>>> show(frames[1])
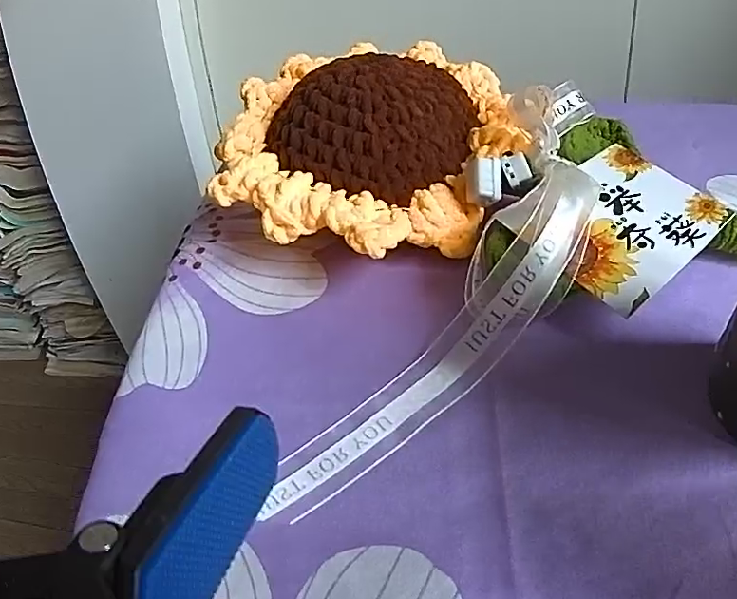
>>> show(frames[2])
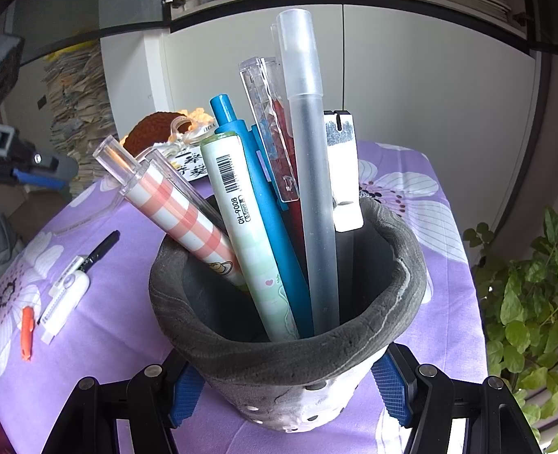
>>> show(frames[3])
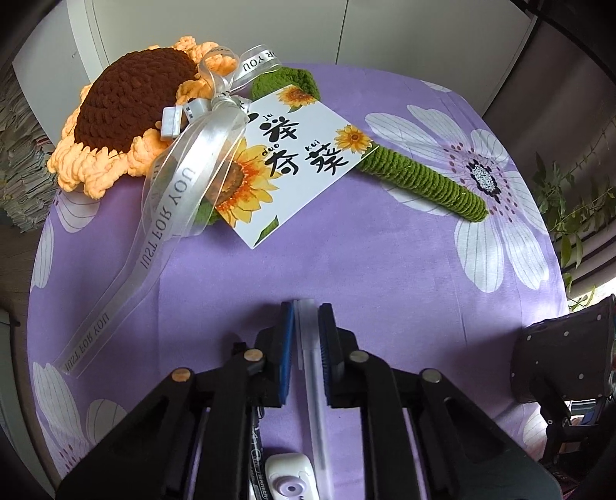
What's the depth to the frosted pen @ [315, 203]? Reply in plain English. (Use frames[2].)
The camera is 6.2 centimeters from the frosted pen @ [315, 203].
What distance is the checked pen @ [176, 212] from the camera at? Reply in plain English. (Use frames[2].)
Maybe 5.8 centimeters.
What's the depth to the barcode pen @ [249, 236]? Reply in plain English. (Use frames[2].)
6.5 centimeters, roughly.
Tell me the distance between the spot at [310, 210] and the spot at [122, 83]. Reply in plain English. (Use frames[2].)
The distance is about 90.2 centimeters.
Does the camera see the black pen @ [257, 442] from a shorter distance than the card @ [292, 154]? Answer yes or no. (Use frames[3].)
yes
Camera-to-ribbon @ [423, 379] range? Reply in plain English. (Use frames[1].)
Around 26.2 centimeters.
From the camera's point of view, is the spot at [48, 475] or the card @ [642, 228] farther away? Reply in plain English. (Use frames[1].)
The spot at [48, 475], it's more distant.
